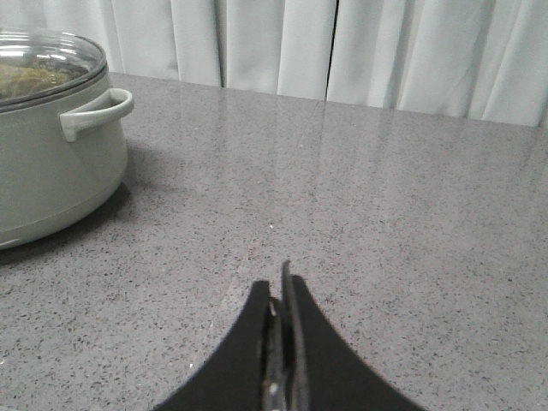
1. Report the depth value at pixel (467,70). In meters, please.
~0.689 m
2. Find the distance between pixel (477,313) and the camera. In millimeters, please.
~348 mm
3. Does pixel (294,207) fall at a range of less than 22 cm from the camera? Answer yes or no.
no
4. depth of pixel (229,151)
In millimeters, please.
~577 mm
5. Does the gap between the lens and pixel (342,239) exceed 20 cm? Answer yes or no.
yes
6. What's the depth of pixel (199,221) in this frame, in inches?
~17.2 in
